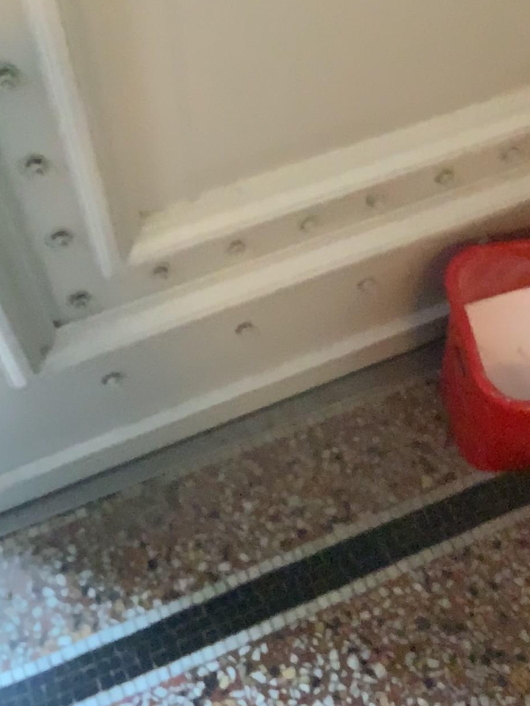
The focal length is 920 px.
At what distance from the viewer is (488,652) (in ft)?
3.84

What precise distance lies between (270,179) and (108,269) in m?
0.19

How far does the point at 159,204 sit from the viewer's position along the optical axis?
0.93 meters

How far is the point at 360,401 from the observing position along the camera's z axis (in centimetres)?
134

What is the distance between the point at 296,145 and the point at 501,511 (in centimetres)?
61

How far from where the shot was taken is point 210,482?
1.29 m

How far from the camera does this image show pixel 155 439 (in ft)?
4.20

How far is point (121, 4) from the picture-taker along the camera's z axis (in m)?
0.71

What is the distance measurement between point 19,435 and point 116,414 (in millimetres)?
127

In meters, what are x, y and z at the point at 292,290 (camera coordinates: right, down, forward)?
(0.03, -0.08, 1.14)

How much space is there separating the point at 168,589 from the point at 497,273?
0.59 meters

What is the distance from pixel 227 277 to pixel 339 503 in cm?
39

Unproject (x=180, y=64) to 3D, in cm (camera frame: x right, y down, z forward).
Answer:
(-7, -25, 78)

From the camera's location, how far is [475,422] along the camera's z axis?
1.18 m

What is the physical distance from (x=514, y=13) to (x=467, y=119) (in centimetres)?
14

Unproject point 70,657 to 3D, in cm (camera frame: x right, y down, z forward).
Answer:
(-24, 37, 118)

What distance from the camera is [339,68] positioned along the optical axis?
0.86 metres

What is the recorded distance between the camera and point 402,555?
123 cm
